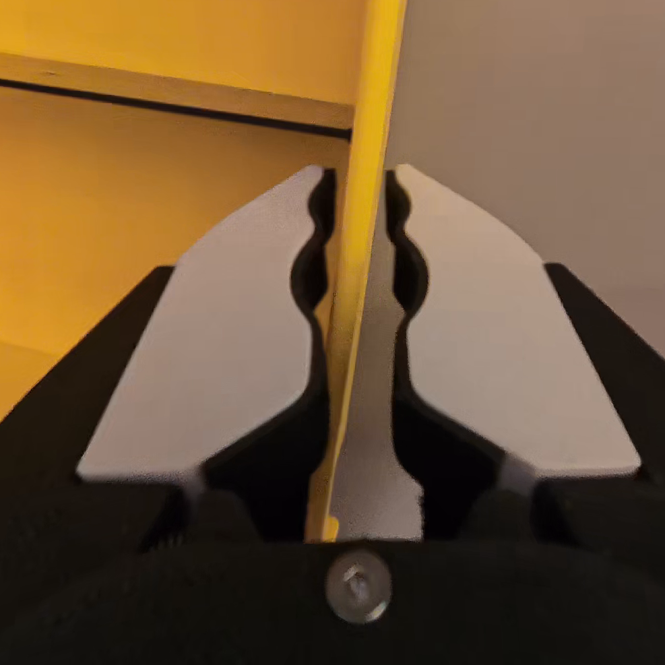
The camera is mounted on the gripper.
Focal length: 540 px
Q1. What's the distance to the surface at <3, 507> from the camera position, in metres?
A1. 0.069

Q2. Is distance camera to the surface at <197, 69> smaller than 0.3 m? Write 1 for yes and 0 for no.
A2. 1

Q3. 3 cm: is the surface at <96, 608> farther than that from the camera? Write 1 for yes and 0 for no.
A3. 1

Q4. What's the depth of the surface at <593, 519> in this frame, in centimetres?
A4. 6.4

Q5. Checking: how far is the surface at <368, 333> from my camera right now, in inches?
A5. 8.7

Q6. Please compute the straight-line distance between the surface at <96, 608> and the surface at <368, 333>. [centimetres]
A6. 16.8

